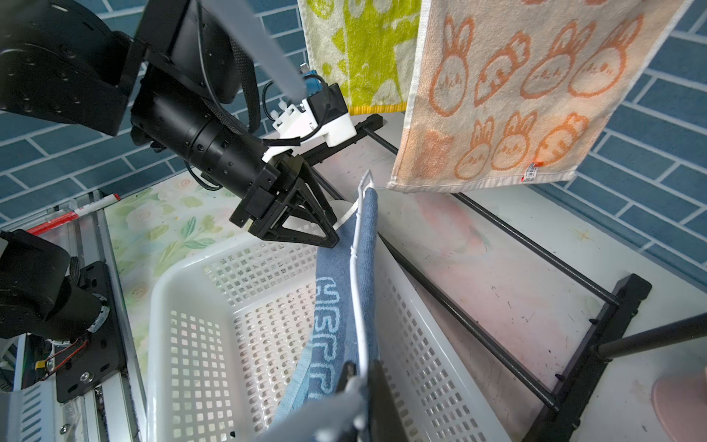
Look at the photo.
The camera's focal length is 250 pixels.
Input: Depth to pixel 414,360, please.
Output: 285 mm.
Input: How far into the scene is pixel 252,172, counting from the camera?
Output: Close to 229 mm.
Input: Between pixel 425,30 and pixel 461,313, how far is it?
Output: Approximately 319 mm.
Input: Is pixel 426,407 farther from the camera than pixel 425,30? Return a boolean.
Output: true
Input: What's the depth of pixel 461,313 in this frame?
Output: About 356 mm from the camera.
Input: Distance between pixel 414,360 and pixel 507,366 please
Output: That's roughly 134 mm.
